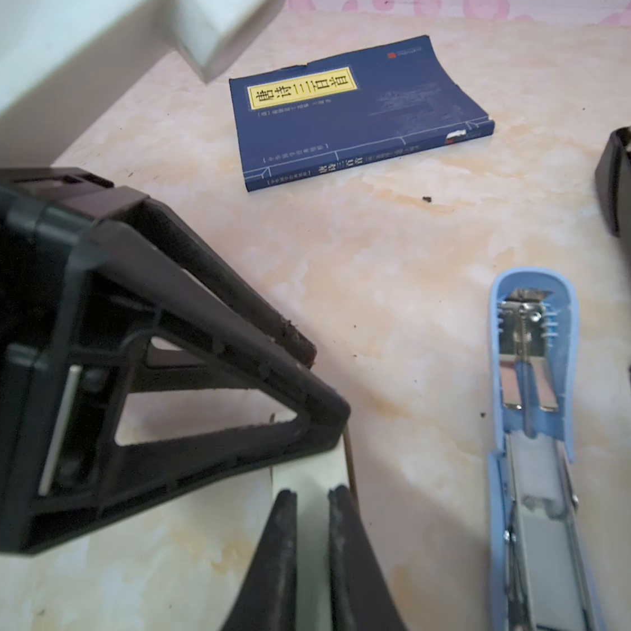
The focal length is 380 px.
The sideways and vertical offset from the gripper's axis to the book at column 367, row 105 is 5 cm to the right and 8 cm up.
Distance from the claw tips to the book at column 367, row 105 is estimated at 29 cm.
